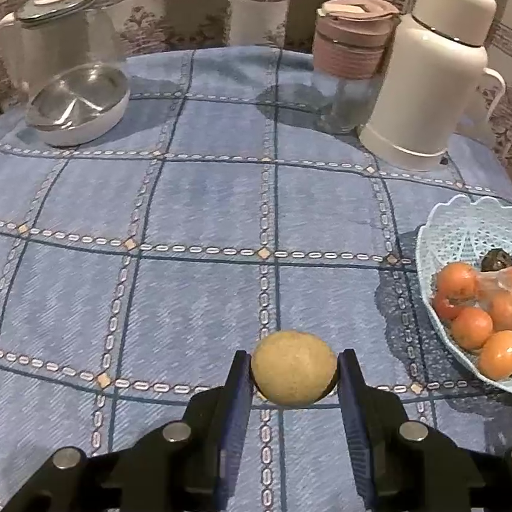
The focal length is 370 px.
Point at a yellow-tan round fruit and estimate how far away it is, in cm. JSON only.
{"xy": [293, 368], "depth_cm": 11.1}
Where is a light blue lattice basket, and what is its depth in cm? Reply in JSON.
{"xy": [460, 229], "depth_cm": 36.7}
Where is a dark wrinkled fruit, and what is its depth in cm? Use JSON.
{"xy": [497, 258], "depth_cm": 35.1}
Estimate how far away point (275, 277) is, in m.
0.330
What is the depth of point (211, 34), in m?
0.522
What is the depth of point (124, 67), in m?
0.434
